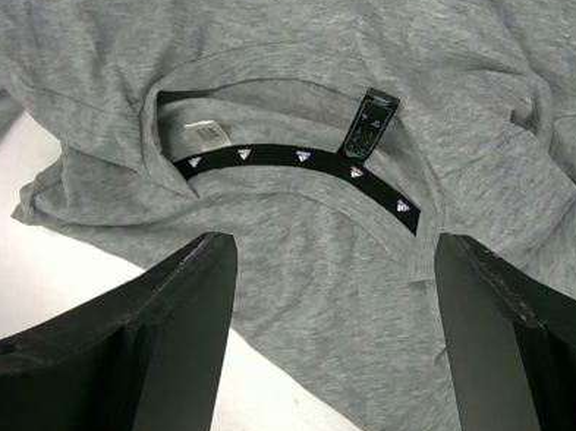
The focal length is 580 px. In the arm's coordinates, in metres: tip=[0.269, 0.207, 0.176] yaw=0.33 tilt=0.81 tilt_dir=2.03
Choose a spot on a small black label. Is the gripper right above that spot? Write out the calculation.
Small black label: at (375, 112)
Going straight down, the gripper lands at: (381, 187)
Gap right in the picture ≈ 0.001 m
Gap up in the picture ≈ 0.039 m
Picture right, in the arm's axes = (cos(yaw), sin(yaw)) = (cos(0.33), sin(0.33)) = (0.946, 0.324)
Picture up, in the arm's axes = (-sin(yaw), cos(yaw)) = (-0.324, 0.946)
Move = gap right * picture right + gap up * picture up = 0.001 * (0.946, 0.324) + 0.039 * (-0.324, 0.946) = (-0.012, 0.037) m
Goal = tip + move = (0.269, 0.207) + (-0.012, 0.037) = (0.257, 0.244) m
Length of the move = sqrt((-0.012)^2 + 0.037^2) = 0.039 m
Lined up (within 0.02 m)? 0.039 >= 0.02, so no
